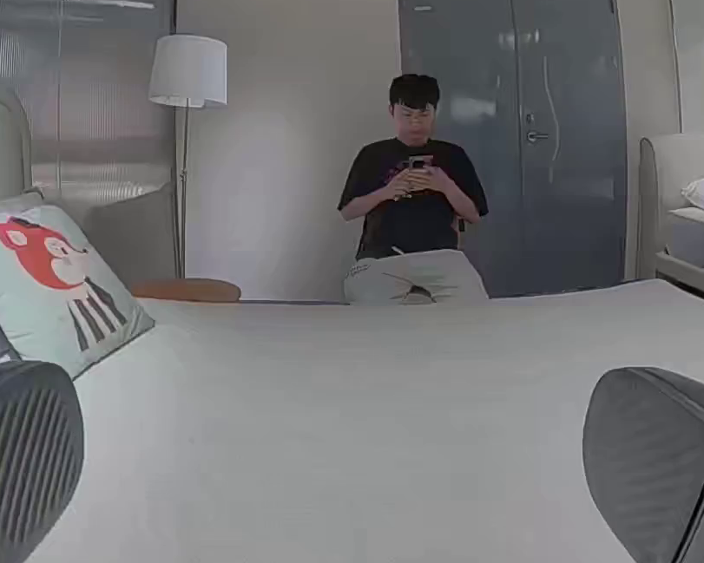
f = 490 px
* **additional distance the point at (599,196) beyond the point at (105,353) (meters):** 1.91
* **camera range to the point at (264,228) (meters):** 2.92
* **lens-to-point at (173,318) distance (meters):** 1.28
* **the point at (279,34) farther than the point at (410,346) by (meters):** 1.53
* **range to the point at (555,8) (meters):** 2.58
